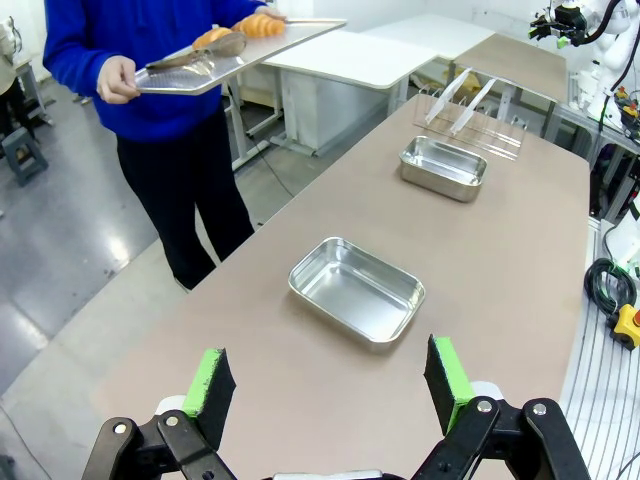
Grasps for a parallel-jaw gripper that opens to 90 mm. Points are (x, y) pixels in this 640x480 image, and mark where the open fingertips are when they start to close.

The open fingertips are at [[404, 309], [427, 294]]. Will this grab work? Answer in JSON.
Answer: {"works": false, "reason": "slips"}

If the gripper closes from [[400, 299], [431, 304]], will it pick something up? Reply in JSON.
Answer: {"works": true}

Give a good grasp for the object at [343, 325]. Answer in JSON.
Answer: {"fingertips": [[397, 318], [413, 335]]}

